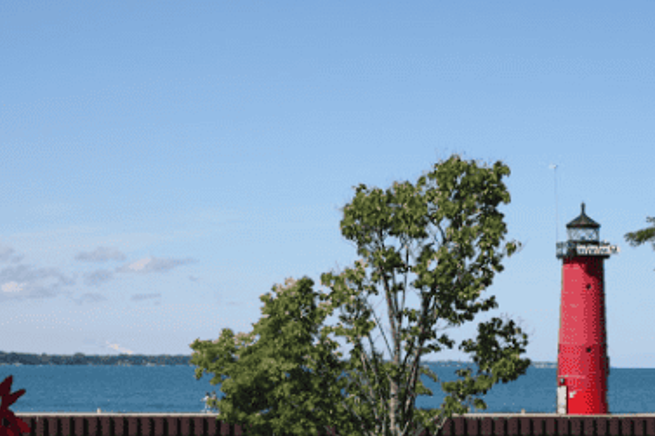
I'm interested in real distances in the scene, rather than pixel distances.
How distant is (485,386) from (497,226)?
2306 mm

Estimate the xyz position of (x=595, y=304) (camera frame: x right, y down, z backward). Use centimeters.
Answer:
(1668, 541, -7355)

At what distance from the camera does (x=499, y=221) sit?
56.2 ft

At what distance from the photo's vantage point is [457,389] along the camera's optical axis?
55.7 ft

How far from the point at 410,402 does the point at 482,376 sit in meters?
1.30

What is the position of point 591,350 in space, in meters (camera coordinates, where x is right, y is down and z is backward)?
(16.76, 8.38, -74.77)

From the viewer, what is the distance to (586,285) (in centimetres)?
7347

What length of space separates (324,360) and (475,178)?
3529 mm

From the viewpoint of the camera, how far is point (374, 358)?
57.9ft

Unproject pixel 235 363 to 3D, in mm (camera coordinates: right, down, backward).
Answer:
(-2194, 3481, -28280)

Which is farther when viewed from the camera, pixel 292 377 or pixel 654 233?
pixel 654 233

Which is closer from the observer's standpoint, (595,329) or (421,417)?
(421,417)

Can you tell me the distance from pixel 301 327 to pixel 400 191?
8.15 ft

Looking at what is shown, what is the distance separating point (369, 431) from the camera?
18.1 meters

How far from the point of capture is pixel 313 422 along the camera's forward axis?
18670 mm

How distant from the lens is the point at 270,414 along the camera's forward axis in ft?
90.6

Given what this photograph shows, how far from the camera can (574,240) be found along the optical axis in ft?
243

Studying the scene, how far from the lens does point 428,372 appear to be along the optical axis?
1755cm

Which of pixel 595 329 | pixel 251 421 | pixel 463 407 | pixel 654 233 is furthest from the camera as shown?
pixel 595 329

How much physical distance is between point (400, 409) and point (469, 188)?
11.3ft

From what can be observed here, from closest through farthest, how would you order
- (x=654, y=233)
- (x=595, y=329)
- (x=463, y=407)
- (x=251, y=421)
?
1. (x=463, y=407)
2. (x=251, y=421)
3. (x=654, y=233)
4. (x=595, y=329)

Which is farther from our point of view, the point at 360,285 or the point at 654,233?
the point at 654,233

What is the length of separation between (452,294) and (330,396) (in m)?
2.45
